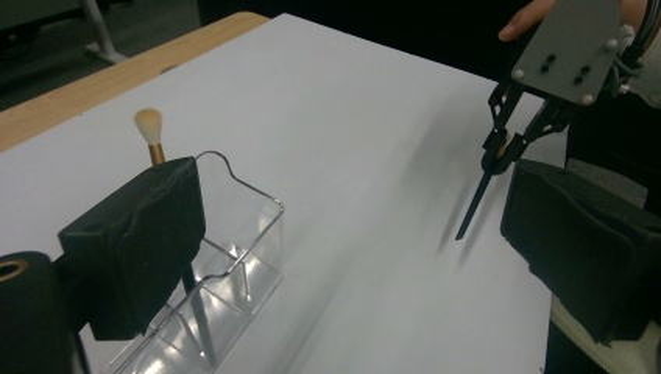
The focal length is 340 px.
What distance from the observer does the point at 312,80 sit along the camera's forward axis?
475 mm

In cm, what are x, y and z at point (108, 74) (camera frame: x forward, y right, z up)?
(46.7, -30.9, 15.8)

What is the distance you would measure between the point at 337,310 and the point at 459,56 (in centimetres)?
73.3

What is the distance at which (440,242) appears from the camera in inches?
12.06

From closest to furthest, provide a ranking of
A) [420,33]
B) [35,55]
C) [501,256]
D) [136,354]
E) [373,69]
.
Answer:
[136,354] → [501,256] → [373,69] → [420,33] → [35,55]

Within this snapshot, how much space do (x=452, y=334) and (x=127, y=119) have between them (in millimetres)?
392

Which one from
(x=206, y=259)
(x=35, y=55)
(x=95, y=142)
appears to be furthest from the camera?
(x=35, y=55)

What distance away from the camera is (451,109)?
0.457 m

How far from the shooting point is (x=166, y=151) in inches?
13.78

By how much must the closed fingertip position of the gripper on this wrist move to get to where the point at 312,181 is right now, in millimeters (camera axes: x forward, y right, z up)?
(234, -23, 1)

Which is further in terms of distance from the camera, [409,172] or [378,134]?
[378,134]

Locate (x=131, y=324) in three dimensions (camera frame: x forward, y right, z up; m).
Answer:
(0.063, -0.037, -0.026)

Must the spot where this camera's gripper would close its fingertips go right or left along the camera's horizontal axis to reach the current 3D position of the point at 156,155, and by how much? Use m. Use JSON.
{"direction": "left", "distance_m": 0.097}

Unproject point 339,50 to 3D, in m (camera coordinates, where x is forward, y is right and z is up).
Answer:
(0.543, 0.014, 0.220)

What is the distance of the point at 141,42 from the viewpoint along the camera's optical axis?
178.7 centimetres

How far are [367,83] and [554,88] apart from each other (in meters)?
0.284

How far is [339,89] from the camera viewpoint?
0.465 meters

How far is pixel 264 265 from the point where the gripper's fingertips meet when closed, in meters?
0.129

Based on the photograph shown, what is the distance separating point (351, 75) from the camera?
494mm

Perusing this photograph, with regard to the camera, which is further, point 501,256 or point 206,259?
point 501,256

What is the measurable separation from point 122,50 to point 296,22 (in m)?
1.552

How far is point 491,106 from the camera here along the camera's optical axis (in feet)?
1.004

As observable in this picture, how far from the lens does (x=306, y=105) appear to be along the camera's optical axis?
0.433 meters

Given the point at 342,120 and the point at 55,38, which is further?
the point at 55,38

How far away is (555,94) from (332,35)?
43.0cm

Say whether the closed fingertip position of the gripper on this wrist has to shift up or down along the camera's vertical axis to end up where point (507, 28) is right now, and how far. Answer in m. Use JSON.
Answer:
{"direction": "up", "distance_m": 0.119}

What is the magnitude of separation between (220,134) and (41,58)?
1843mm
